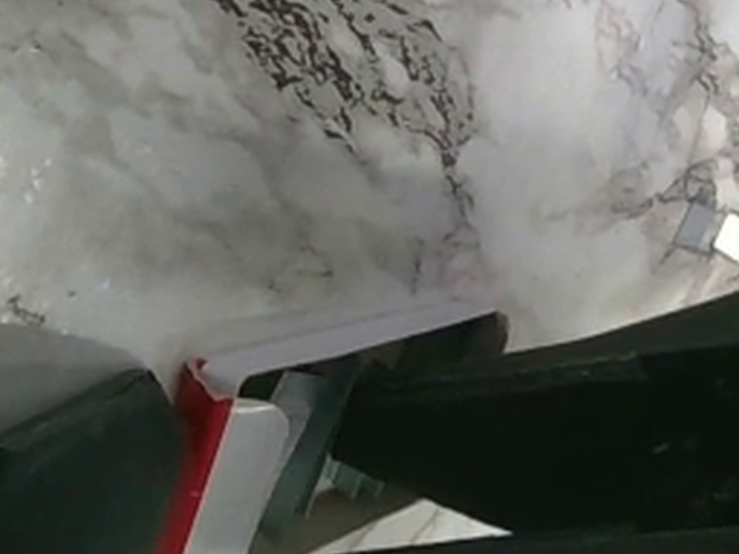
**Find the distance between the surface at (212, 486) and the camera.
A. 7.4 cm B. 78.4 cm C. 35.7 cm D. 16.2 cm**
D. 16.2 cm

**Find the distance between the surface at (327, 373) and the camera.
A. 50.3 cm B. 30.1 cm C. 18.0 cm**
C. 18.0 cm

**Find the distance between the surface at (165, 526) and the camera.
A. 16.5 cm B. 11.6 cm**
A. 16.5 cm

